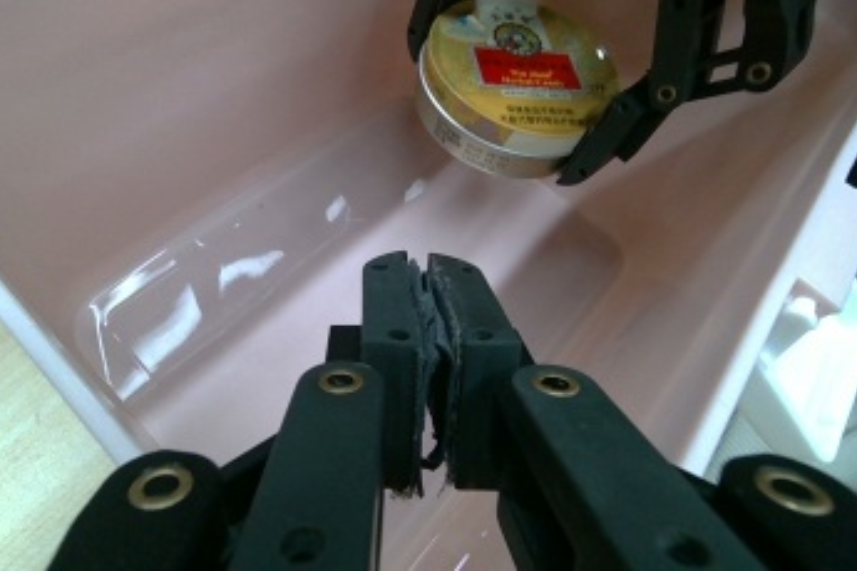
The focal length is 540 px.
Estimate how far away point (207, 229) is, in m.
0.227
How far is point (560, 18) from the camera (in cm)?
20.2
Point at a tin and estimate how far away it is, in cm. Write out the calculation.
Location: (517, 88)
Edge pixels: (426, 40), (586, 131)
Size in pixels = √((586 - 426)² + (131 - 40)²) = 184 px
True size ≈ 6.2 cm
Depth = focal length × true size / size in pixels = 540 × 6.2 / 184 = 18.2 cm
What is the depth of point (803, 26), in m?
0.136
